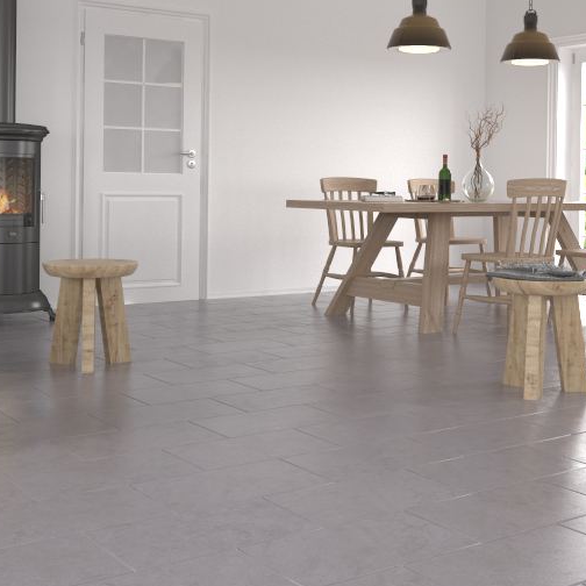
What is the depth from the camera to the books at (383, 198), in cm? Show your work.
Edge pixels: (361, 199), (403, 198)
Actual span parallel to the image plane ~ 25.9 cm
Apparent span = sqrt((403 - 361)**2 + (199 - 198)**2) = 42 px
Focal length ~ 1030 px
Depth = focal length * actual span / apparent span = 1030 * 25.9 / 42 = 635.2 cm
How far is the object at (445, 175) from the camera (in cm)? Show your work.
Edge pixels: (445, 154), (444, 201)
Actual span parallel to the image plane ~ 29.9 cm
Apparent span = sqrt((445 - 444)**2 + (201 - 154)**2) = 47 px
Depth = focal length * actual span / apparent span = 1030 * 29.9 / 47 = 655.3 cm
